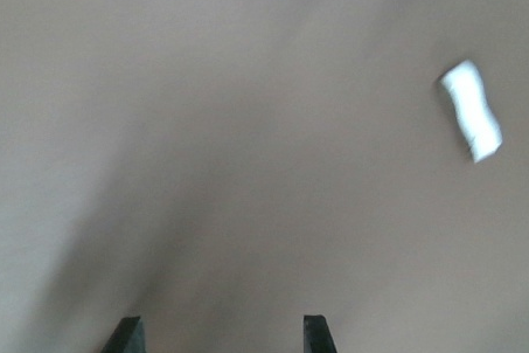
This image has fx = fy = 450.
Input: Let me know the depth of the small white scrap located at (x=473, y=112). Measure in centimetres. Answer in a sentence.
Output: The z-distance from the camera to the small white scrap located at (x=473, y=112) is 32.7 cm.
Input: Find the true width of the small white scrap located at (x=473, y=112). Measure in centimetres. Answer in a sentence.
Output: Edge to edge, the small white scrap located at (x=473, y=112) spans 2.4 cm.
